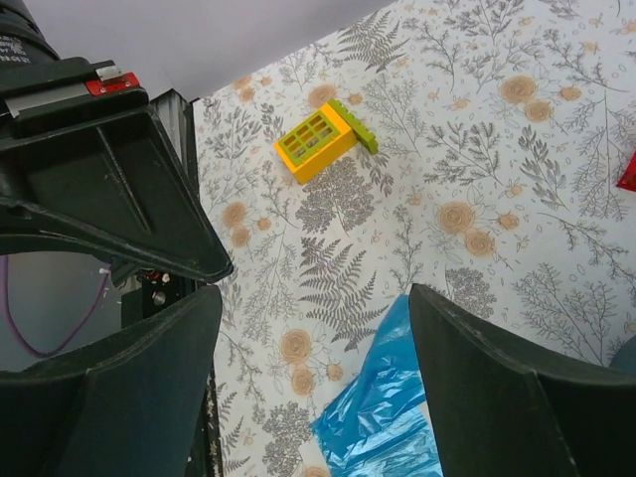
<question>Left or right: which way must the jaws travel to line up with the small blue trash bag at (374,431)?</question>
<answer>right</answer>
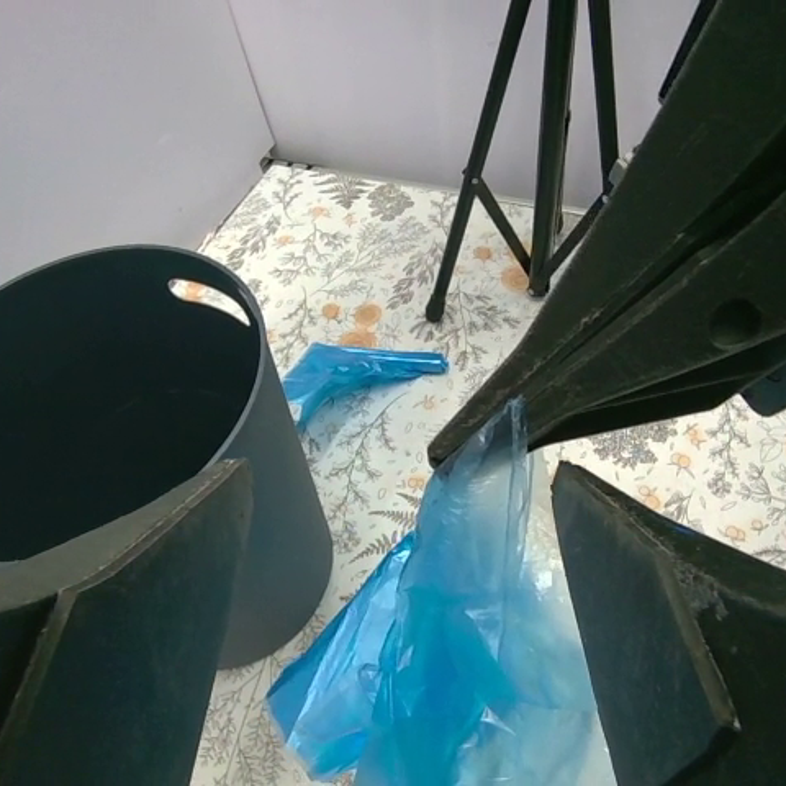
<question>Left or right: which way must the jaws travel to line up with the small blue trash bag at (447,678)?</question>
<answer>right</answer>
